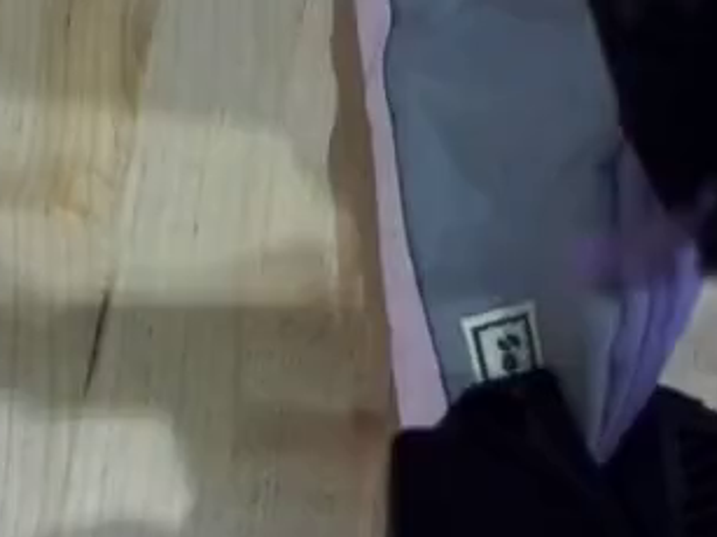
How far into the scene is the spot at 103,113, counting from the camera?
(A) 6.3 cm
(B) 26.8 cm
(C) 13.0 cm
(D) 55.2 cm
B
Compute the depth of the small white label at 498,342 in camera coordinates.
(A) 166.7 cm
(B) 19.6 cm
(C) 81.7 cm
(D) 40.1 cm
B
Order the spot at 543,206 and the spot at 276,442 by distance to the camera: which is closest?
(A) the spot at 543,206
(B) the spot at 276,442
A
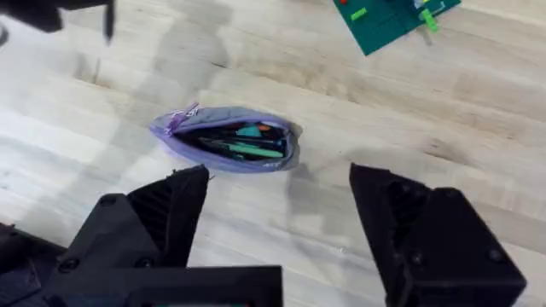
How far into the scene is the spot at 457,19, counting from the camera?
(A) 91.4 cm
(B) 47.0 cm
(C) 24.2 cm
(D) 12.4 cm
B
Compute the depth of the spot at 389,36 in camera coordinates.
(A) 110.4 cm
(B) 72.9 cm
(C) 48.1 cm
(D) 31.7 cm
C
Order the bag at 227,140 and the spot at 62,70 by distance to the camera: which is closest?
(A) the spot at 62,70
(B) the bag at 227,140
B
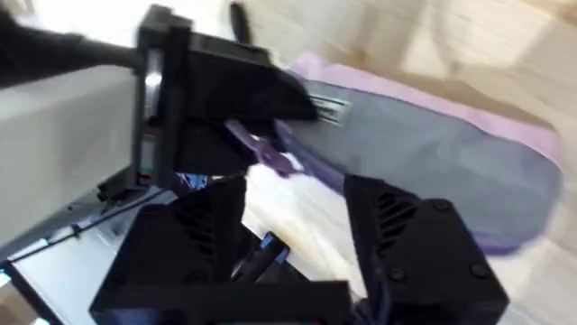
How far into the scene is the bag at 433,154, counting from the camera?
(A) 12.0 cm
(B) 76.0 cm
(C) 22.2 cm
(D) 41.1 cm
C
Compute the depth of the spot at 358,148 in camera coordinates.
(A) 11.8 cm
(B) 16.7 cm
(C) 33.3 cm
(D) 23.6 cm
D
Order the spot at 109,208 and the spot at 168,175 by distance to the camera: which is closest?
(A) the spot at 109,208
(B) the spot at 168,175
B
